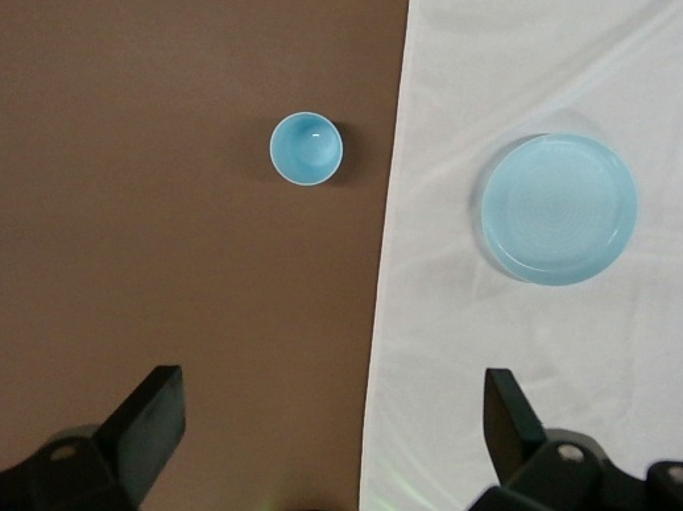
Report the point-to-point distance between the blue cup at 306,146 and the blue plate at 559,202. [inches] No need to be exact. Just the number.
12
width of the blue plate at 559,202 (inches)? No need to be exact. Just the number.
7
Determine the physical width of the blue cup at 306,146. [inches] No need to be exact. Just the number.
3
